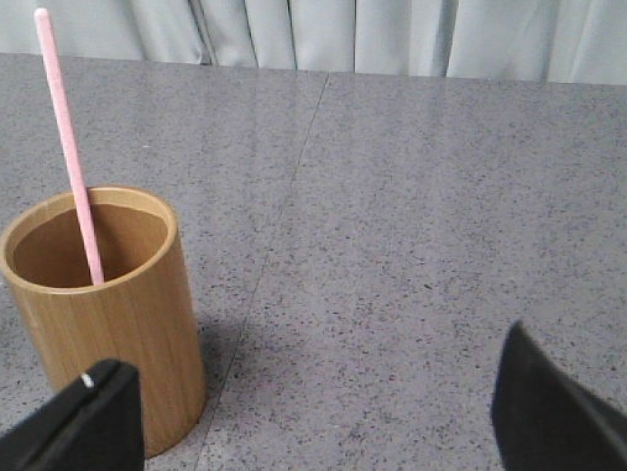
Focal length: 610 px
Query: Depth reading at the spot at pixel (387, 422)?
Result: 35.7 cm
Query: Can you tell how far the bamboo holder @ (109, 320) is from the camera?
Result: 27.1 cm
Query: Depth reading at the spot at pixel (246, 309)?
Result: 42.8 cm
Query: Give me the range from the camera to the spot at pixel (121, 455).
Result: 10.5 cm
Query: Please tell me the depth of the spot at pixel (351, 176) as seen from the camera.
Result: 55.9 cm
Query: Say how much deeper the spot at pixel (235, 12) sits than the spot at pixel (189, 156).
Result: 11.6 cm
